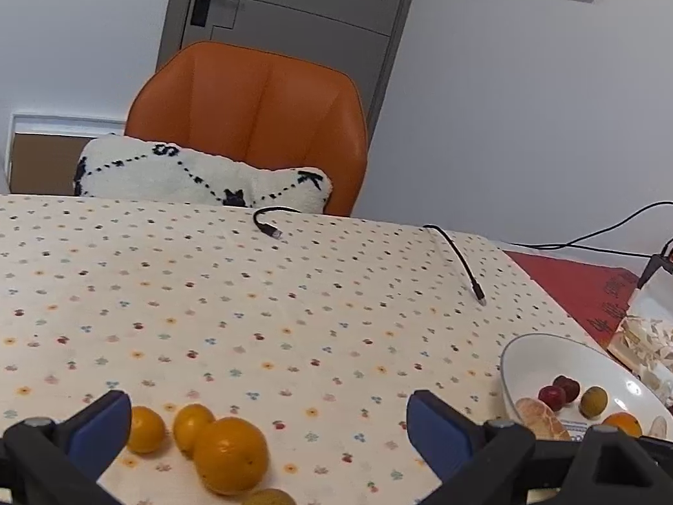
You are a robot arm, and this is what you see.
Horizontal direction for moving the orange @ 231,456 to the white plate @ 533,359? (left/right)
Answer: right
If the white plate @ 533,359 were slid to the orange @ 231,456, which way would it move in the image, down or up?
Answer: down
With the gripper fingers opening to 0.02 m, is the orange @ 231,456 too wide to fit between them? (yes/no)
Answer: yes
